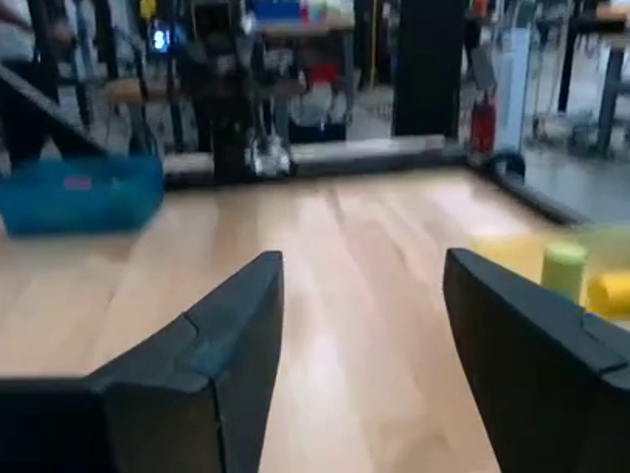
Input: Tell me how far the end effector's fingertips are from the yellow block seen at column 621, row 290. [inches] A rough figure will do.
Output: 15 in
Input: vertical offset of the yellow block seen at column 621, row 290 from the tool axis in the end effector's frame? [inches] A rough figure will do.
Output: down 6 in
